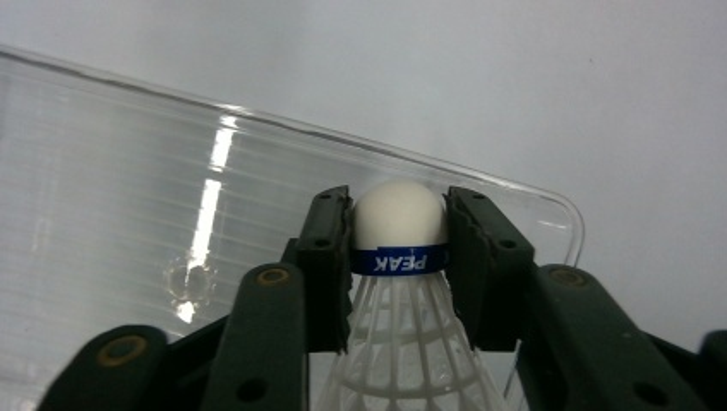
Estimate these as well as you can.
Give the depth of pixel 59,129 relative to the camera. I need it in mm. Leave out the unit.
168
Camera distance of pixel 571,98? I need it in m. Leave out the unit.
0.172
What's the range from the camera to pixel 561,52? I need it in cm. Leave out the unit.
17.0
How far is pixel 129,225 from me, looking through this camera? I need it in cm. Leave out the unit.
17.3
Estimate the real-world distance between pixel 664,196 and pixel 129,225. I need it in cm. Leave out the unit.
25.6
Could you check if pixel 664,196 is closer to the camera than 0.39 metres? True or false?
True
